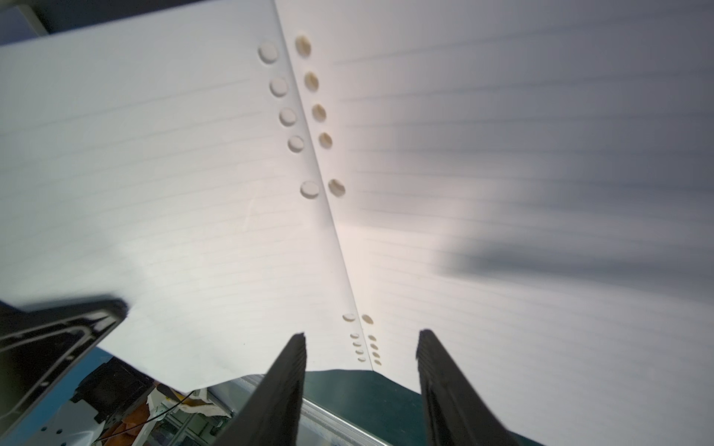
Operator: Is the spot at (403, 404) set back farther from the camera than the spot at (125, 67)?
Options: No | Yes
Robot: Yes
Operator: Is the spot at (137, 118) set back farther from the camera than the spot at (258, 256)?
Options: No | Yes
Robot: No
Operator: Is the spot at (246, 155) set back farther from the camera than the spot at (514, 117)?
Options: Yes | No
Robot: Yes
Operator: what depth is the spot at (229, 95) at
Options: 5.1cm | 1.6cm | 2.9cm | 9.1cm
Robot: 9.1cm
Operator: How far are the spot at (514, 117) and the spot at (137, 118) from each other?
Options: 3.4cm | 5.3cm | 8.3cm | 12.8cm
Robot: 12.8cm
